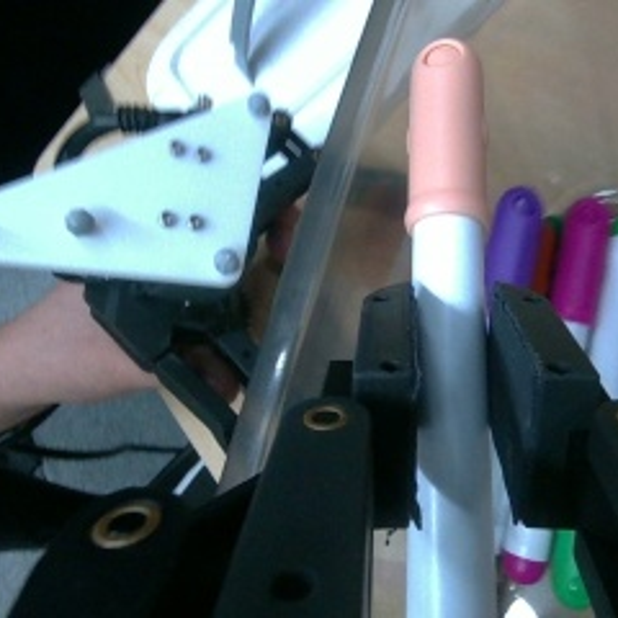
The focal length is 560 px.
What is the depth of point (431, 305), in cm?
9.9
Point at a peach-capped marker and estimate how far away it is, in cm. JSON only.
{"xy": [451, 547], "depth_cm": 8.6}
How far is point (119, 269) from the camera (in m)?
0.138
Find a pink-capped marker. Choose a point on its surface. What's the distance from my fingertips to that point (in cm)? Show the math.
Where the fingertips would meet: at (440, 341), depth ≈ 11.2 cm
Pink-capped marker: at (583, 238), depth ≈ 19.7 cm
Ahead = object depth − fingertip depth = 19.7 − 11.2 = 8.5 cm
Right of the fingertips ≈ 5.7 cm
Down from the fingertips ≈ -3.1 cm
Total distance = √(ahead² + right² + down²) = √(8.5² + 5.7² + (-3.1)²) = 10.7 cm
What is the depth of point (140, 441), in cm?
108.5
